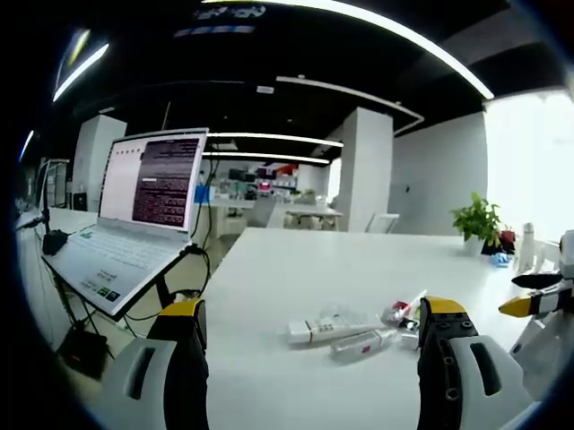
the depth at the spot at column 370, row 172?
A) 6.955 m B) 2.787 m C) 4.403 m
B)

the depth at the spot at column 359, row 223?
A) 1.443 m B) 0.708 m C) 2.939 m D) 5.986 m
C)

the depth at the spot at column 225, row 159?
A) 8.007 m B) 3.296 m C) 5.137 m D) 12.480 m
C)

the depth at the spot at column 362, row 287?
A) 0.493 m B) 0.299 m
A)

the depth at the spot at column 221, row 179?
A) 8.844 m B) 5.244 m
B)

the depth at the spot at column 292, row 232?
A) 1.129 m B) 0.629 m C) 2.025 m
A)

